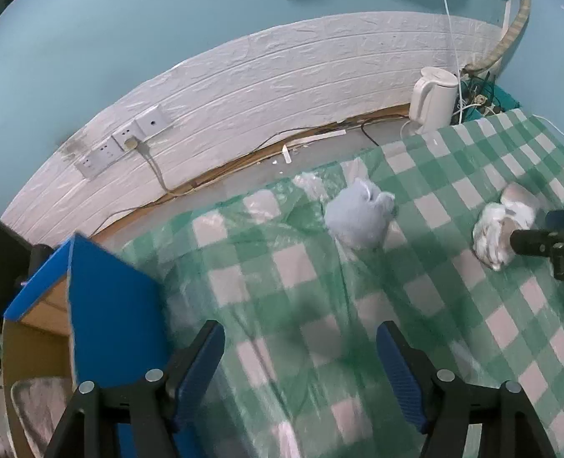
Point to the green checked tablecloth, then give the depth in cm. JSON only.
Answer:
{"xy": [446, 275], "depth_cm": 19.4}

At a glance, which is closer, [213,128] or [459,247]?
[459,247]

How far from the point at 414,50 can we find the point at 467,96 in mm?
281

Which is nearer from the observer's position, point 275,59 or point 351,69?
point 275,59

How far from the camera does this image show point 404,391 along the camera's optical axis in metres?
0.07

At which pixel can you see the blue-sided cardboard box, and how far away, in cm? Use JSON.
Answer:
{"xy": [113, 308], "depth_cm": 15.8}

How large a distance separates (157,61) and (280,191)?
0.55 metres

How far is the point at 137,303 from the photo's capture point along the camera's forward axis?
0.19 meters

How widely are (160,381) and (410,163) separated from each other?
0.28 metres

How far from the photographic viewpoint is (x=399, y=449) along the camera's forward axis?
123mm

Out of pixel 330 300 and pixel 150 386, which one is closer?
pixel 150 386

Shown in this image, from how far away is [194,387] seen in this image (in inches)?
2.86

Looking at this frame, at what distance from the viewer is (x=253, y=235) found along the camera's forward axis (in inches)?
9.24

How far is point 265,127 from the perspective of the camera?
76.0 cm

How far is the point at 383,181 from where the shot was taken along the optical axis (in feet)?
0.80

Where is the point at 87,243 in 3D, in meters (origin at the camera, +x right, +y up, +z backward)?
(-0.155, -0.007, -0.161)

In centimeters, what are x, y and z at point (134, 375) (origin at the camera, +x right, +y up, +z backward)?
(-10.9, -10.0, -13.8)

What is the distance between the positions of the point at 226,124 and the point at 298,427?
74.7cm

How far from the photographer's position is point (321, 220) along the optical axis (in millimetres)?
234
